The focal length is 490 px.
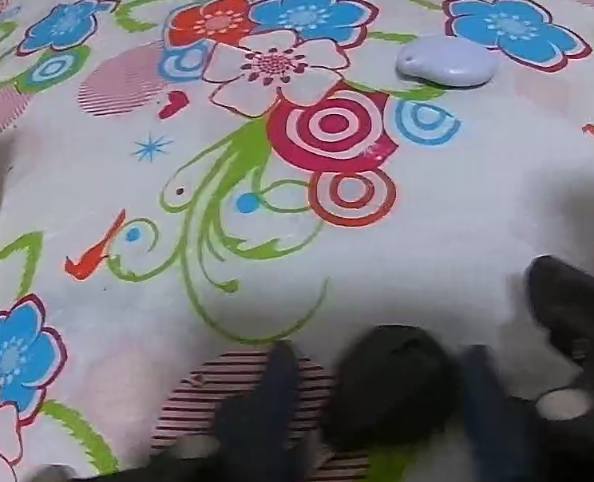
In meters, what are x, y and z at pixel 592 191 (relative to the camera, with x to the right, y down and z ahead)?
(0.106, -0.018, 0.154)

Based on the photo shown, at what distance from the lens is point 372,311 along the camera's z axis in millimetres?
138

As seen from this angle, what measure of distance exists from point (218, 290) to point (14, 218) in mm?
101

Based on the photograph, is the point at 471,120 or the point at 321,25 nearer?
the point at 471,120

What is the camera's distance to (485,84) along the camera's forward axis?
19.7 cm

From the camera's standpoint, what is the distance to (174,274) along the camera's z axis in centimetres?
15.3

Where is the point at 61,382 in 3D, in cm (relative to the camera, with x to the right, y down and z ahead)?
(-7.3, 4.2, 13.3)

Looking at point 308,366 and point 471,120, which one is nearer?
point 308,366

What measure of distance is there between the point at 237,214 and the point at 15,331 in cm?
8.8

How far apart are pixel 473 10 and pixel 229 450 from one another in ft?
0.841

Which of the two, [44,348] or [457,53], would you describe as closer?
[44,348]

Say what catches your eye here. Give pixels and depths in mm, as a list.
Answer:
- flowered tablecloth (448, 191): 161 mm
- black-headed key (391, 389): 115 mm

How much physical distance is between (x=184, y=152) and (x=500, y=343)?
0.134m

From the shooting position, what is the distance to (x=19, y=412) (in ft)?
0.419

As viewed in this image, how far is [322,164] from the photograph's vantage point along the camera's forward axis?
0.175m

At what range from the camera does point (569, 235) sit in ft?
0.475

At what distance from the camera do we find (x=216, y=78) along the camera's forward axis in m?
0.218

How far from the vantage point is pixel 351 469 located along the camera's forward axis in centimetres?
11.1
